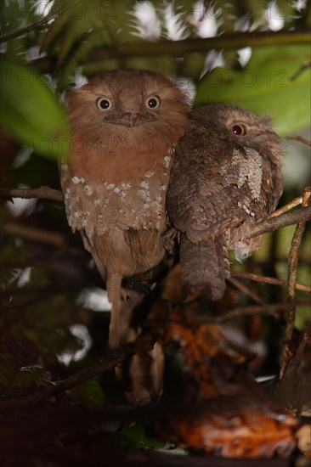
Query: How much greater is the camera distance to the spot at pixel x=264, y=137 than to the spot at pixel x=39, y=89?
Result: 22.2 centimeters
Query: How far away does the brown frogmouth bird at x=124, y=192 sit from the point where this was shot?
Result: 56.7 centimeters
Query: How far does the camera sit from the spot at pixel x=117, y=104?
Result: 58.1 centimeters
Query: Is distance camera to the spot at pixel x=99, y=29 smaller than 90 centimeters? Reply YES or NO.
Result: YES
Query: Report the point-to-point distance between the spot at pixel x=39, y=89 and the brown frogmouth bird at x=124, y=192.
Result: 16.8 centimeters
